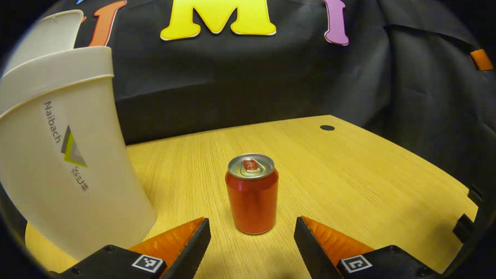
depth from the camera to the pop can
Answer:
about 17.2 cm
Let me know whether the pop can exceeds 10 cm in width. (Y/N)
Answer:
N
